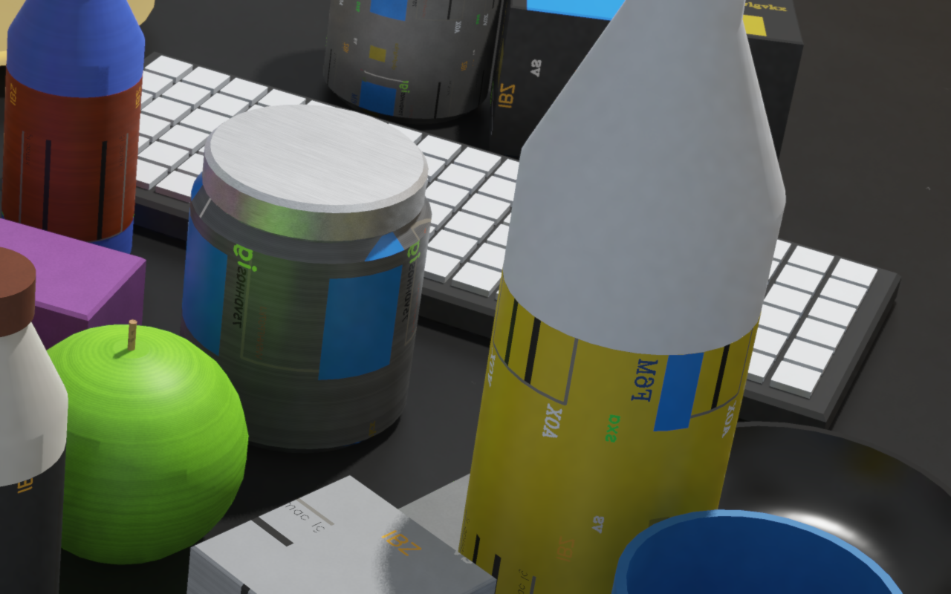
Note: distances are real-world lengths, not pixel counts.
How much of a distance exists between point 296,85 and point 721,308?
1.621 ft

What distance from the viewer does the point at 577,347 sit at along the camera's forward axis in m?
0.661

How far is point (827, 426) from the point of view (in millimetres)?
908

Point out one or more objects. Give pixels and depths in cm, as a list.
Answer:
- jar (308, 271): 81.2 cm

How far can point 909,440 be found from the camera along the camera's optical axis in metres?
0.919

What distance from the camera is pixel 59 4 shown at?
89.4 centimetres

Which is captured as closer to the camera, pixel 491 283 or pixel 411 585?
pixel 411 585

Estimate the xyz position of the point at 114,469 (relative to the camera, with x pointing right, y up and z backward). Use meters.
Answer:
(-0.113, -0.054, -0.745)

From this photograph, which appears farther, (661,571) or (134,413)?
(134,413)

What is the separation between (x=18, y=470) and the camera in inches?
26.73

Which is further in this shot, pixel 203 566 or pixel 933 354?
pixel 933 354

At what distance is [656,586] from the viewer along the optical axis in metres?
0.677

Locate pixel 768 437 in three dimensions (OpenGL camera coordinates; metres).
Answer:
(0.106, -0.051, -0.863)

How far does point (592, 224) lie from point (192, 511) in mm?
192

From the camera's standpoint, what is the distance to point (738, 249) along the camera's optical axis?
0.649 metres

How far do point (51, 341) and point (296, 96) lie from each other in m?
0.243

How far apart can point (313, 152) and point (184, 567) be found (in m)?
0.153

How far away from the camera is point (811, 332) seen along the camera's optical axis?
94.7 cm
